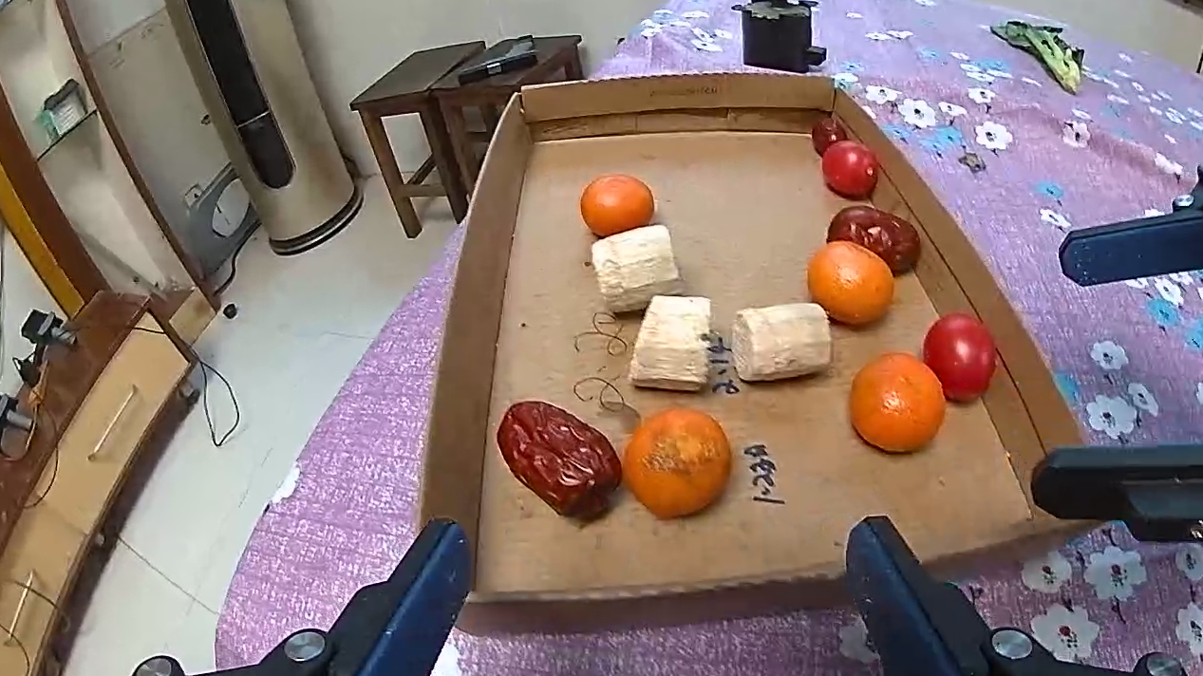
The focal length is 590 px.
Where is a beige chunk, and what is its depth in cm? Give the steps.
Pixel: (779, 343)
Edges: (776, 306), (785, 378)
Size in the image = sqrt((785 - 776)^2 + (378 - 306)^2) = 73 px
True size ≈ 2.5 cm
Depth = focal length * true size / size in the image = 590 * 2.5 / 73 = 20.2 cm
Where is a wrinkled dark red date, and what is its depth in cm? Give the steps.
Pixel: (562, 459)
Edges: (535, 493), (581, 421)
Size in the image = sqrt((581 - 535)^2 + (493 - 421)^2) = 85 px
True size ≈ 2.6 cm
Depth = focal length * true size / size in the image = 590 * 2.6 / 85 = 18.0 cm
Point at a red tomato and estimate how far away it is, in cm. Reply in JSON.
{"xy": [958, 343], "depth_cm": 19.7}
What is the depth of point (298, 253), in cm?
167.5
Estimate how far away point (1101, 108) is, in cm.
40.0
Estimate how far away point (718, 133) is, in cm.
34.7
